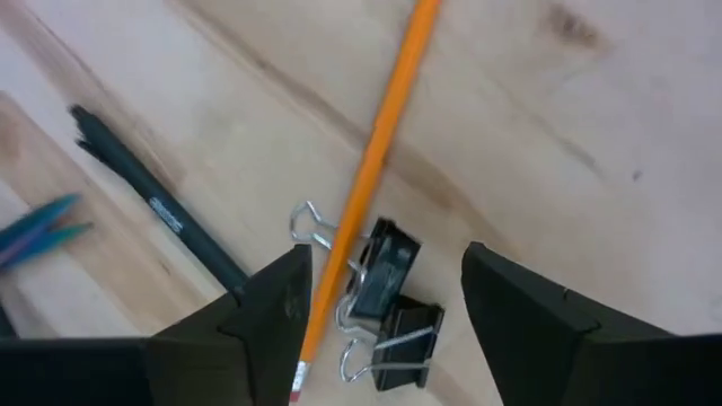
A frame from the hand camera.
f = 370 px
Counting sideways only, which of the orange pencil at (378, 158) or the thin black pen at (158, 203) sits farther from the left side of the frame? the orange pencil
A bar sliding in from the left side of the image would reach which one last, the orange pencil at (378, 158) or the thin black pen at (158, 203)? the orange pencil
